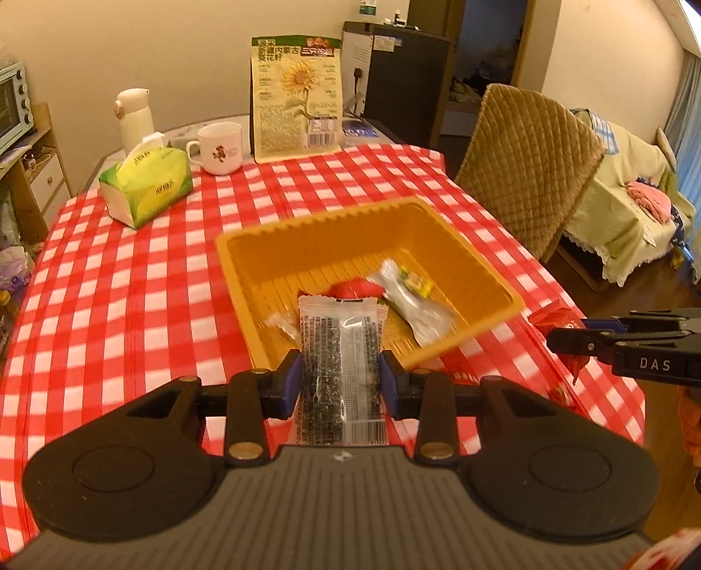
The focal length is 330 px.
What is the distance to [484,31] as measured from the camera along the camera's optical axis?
266.1 cm

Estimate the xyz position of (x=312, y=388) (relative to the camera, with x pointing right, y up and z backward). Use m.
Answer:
(-0.014, -0.050, -0.142)

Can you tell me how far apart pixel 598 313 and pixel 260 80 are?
198.8cm

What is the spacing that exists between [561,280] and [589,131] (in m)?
1.277

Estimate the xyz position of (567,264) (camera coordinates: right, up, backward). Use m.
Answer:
(1.456, 0.083, -1.744)

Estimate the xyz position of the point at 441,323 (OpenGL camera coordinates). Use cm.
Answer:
(10.6, -4.9, -33.5)

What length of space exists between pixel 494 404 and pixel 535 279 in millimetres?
447

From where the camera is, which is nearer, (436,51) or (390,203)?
(390,203)

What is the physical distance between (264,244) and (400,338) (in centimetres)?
18.2

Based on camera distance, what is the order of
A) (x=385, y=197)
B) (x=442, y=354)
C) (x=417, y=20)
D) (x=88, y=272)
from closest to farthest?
(x=442, y=354) → (x=88, y=272) → (x=385, y=197) → (x=417, y=20)

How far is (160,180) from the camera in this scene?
0.438m

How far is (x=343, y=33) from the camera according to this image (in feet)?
3.385

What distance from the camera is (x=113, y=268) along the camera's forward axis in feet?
1.237

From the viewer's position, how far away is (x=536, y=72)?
1468 mm

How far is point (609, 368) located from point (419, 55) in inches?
41.76

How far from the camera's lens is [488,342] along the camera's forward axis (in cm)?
35.0

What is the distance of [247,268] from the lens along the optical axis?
0.364 metres

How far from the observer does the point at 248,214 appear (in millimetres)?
484

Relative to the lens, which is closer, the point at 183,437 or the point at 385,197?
the point at 183,437

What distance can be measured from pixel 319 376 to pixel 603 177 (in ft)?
8.252

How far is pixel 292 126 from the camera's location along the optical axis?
0.607 meters

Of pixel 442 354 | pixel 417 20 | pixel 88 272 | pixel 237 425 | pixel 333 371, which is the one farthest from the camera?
pixel 417 20

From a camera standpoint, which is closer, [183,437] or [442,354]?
[183,437]
